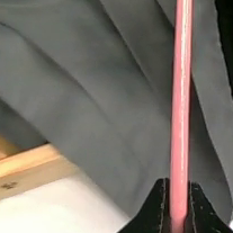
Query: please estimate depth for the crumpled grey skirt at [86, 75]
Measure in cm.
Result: Somewhere near 35.5 cm.
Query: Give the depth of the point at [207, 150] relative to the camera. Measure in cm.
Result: It's roughly 33.0 cm from the lens.
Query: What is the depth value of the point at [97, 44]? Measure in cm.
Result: Roughly 37.0 cm.
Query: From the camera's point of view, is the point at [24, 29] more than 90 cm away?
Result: No
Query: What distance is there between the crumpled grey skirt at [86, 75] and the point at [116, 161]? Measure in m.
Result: Roughly 0.071 m in a straight line.
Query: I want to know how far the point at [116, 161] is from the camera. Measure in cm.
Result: I'd say 35.3 cm.
